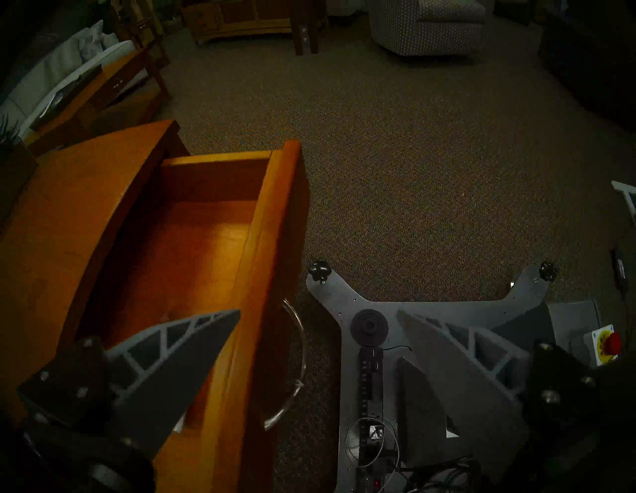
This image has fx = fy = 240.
Could you estimate how far the point at (218, 169) is from the camera? Roughly is fine.
Answer:
0.3 m
depth from camera for the point at (237, 123)
Roughly is fine.
Answer:
1.4 m
Depth to the point at (326, 220), please. Roughly is fine.
Answer:
0.9 m
